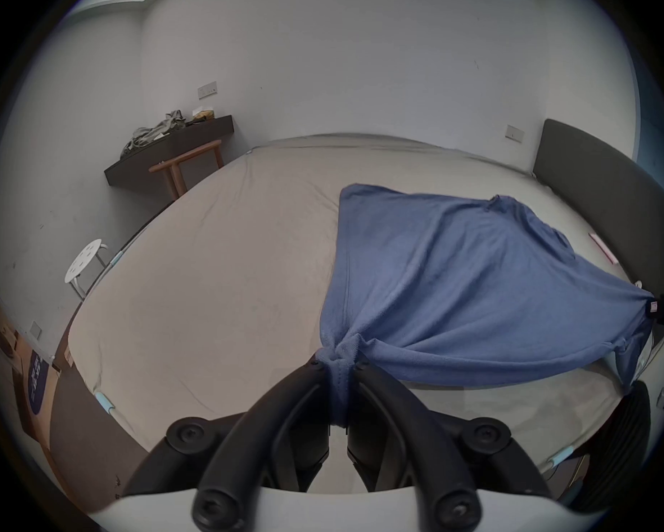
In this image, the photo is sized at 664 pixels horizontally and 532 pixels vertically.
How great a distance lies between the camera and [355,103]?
99.4 cm

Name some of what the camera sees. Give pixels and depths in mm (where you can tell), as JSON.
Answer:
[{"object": "dark shelf", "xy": [171, 151], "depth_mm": 719}, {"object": "shirt", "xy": [477, 284], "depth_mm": 254}, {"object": "white stool", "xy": [83, 262]}]

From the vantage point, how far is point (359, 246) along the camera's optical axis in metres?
0.334

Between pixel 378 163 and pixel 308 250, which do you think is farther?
pixel 378 163

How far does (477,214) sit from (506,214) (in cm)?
12.4

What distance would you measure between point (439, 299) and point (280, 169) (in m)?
0.666

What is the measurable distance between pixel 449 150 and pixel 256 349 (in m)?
1.410

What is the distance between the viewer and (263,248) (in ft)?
1.137

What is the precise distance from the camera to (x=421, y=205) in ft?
1.425

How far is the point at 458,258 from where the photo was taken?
301 mm

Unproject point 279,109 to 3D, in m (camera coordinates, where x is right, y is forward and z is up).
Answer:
(-0.353, 1.059, 1.021)

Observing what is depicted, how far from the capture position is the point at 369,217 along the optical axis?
0.401m

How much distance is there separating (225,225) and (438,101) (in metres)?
1.368

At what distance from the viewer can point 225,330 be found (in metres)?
0.234

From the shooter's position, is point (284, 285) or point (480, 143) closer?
point (284, 285)

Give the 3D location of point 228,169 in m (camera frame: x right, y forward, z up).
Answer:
(-0.448, 0.749, 0.414)

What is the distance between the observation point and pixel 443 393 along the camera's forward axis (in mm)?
158

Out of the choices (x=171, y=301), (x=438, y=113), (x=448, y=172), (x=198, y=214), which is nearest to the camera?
(x=171, y=301)
